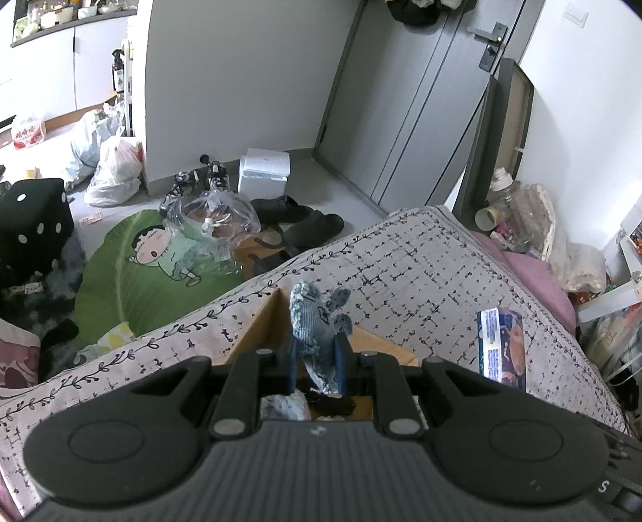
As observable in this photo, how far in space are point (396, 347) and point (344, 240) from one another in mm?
255

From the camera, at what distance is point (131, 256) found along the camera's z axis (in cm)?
87.3

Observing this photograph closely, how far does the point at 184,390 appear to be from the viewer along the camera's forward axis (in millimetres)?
71

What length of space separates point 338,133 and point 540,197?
1.080 m

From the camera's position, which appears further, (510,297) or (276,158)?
(276,158)

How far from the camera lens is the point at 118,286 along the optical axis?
78.9 centimetres

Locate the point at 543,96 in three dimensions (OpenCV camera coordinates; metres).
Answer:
(0.753, -0.569, 0.653)

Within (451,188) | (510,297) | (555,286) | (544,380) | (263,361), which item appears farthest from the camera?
(451,188)

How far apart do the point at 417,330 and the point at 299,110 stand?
1.258 metres

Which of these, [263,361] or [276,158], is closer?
[263,361]

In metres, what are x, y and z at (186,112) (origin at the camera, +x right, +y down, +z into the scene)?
(-0.500, -0.595, 0.953)

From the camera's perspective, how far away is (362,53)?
3.638 ft

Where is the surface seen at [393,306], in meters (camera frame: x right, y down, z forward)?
(0.111, 0.055, 0.420)

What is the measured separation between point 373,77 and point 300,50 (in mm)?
345

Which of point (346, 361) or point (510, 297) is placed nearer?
point (346, 361)

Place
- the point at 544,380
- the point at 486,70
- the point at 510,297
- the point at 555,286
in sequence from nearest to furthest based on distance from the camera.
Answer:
the point at 544,380 → the point at 510,297 → the point at 555,286 → the point at 486,70

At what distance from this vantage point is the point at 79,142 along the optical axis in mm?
887

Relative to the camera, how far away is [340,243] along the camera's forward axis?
48.2 centimetres

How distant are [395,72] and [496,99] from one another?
2.225 feet

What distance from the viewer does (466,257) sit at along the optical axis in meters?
0.524

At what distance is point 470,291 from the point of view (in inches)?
18.58

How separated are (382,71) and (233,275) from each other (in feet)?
3.461

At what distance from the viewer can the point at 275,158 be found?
1.232 metres
